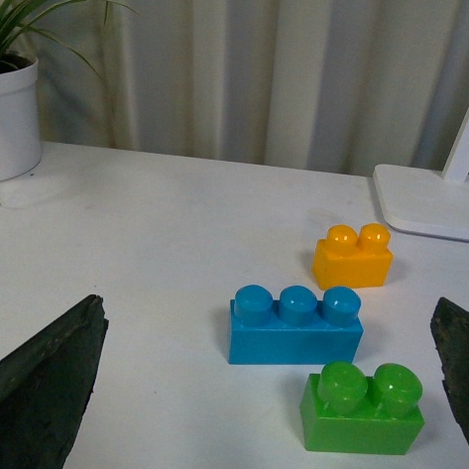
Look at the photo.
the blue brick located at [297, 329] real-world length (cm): 9.4
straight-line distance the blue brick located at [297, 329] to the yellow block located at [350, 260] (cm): 10.7
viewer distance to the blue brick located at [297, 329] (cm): 27.9
